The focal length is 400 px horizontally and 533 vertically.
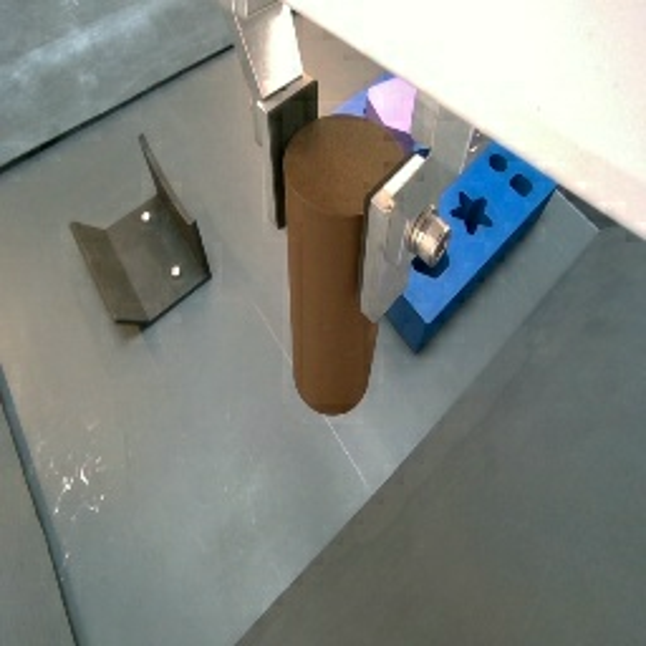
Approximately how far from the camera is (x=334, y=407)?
0.614 feet

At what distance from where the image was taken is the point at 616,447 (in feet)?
0.866

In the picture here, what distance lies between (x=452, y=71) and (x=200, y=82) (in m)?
0.591

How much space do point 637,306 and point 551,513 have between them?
0.198 meters

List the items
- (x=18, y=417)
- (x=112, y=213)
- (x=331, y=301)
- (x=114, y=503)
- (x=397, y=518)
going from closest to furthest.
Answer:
1. (x=331, y=301)
2. (x=397, y=518)
3. (x=114, y=503)
4. (x=18, y=417)
5. (x=112, y=213)

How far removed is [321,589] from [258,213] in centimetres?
32.4

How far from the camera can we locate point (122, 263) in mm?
449

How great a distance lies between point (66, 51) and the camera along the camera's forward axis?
0.514 metres

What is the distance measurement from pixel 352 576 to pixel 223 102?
491 mm

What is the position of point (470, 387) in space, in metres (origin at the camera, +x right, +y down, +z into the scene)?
(0.160, 0.050, 0.405)

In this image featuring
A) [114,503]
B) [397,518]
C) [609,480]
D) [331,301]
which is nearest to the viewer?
[331,301]

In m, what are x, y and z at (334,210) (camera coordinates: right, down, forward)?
(0.006, -0.025, 0.117)

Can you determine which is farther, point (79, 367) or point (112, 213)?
point (112, 213)

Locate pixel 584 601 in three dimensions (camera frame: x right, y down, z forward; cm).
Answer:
(14.4, 11.3, 21.0)

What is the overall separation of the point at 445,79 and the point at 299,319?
0.316 ft

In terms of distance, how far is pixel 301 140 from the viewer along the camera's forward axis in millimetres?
131

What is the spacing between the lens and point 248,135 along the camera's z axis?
538 millimetres

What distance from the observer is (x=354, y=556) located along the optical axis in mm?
320

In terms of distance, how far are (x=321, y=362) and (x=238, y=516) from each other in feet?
0.781

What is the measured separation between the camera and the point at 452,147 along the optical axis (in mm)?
100

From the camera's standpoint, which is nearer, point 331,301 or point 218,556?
point 331,301

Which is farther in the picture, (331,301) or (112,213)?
(112,213)

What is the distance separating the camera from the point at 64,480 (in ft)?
1.201
